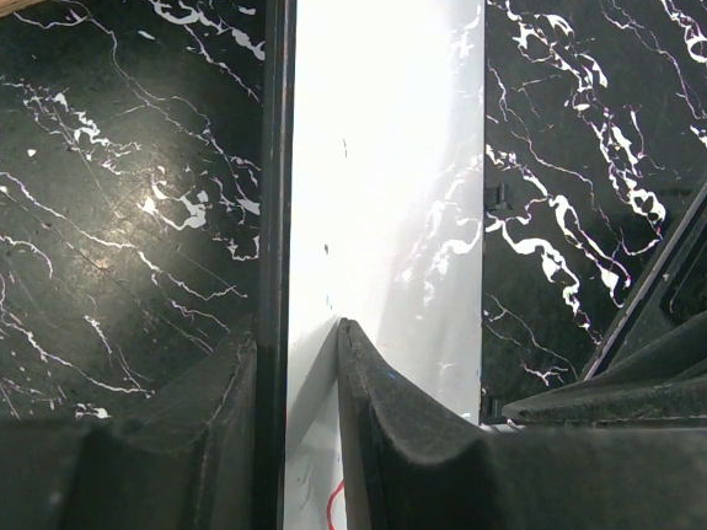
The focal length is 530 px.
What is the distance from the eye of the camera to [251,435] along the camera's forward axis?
10.7 cm

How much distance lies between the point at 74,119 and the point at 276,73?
24.8 cm

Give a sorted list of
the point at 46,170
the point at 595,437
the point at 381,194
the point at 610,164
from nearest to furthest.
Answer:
1. the point at 595,437
2. the point at 381,194
3. the point at 46,170
4. the point at 610,164

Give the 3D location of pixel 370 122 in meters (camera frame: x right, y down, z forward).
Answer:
(0.005, -0.042, 0.159)

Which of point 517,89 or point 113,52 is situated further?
point 517,89

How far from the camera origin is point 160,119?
326 mm

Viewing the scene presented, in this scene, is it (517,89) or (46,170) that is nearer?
(46,170)

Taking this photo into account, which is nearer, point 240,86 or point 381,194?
point 381,194

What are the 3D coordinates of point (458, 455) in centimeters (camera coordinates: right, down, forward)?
(0.8, 1.5, 4.2)

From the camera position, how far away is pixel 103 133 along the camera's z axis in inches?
12.32

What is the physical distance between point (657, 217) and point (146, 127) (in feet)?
1.392

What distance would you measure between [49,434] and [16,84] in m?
0.339

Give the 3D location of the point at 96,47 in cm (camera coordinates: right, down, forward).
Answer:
(-15.8, -13.4, 31.2)

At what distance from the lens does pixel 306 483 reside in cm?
12.6

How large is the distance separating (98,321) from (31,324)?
38mm

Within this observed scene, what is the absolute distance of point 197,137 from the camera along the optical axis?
0.334 metres

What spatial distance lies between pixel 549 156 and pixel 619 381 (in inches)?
12.90

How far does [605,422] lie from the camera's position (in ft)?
0.411

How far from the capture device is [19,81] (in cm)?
29.6

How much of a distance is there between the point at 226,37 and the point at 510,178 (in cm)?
23.5

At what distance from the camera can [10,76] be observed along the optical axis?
0.294 meters

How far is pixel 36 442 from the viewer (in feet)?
0.102

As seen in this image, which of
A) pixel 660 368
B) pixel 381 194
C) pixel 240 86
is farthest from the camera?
pixel 240 86
